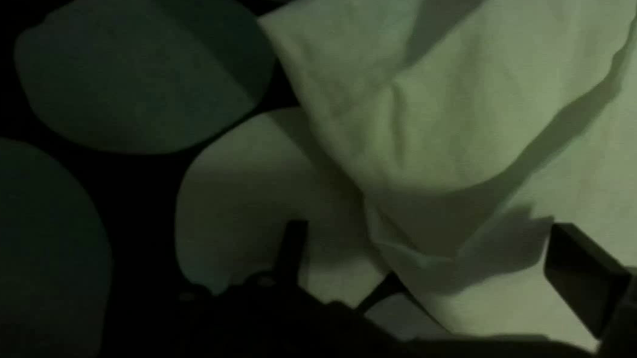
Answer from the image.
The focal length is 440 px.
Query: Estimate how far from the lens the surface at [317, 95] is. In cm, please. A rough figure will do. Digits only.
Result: 13
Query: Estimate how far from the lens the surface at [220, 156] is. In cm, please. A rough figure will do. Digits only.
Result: 16
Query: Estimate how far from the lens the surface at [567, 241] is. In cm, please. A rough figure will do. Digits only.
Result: 14
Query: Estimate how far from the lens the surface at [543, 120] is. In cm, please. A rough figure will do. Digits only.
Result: 14
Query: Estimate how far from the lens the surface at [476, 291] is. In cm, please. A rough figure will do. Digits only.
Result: 16
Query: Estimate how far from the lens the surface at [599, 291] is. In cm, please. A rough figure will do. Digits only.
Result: 12
